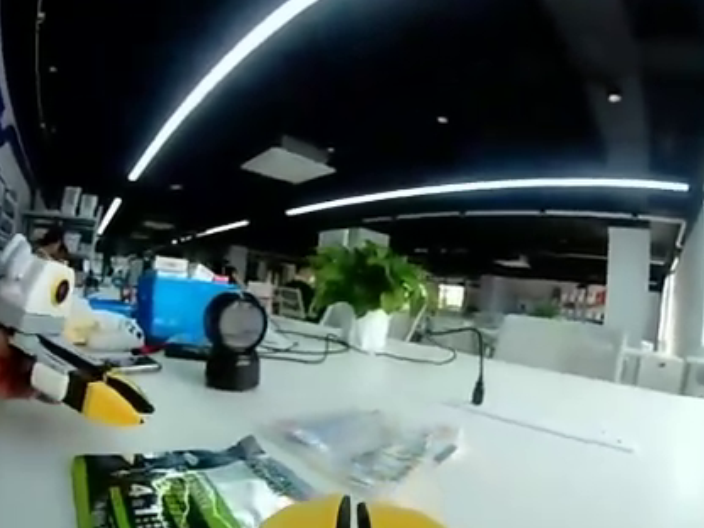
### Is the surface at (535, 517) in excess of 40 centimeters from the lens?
No

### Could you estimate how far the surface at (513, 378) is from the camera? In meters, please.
0.73 meters

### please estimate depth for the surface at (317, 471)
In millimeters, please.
251 millimeters

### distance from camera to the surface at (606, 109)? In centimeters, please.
225 centimeters

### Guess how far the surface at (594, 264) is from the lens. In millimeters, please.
4587 millimeters

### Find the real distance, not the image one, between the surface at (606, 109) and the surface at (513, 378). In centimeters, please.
283 centimeters

